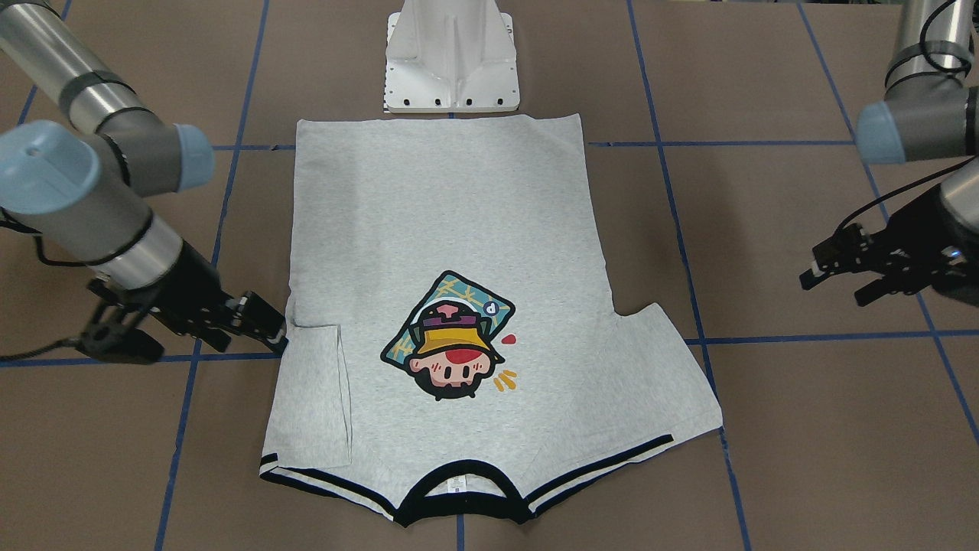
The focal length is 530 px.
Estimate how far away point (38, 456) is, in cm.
74.7
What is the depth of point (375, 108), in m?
1.026
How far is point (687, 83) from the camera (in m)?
1.096
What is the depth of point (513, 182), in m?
0.968
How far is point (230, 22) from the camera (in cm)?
111.1
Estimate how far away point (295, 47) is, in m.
1.083
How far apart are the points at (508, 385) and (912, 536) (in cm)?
61.2
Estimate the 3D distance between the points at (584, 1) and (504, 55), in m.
0.272
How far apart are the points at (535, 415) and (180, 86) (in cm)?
91.6
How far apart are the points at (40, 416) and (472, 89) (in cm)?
88.2
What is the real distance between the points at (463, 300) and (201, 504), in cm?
46.9
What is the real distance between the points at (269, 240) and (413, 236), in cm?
24.3
